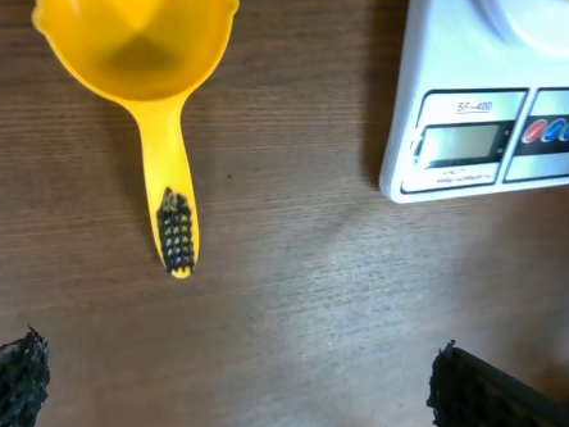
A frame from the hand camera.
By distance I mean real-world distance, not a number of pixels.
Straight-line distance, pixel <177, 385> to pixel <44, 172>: 14.3 centimetres.
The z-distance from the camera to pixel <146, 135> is 16.1 centimetres.
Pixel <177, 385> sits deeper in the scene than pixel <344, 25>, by 3.6 centimetres.
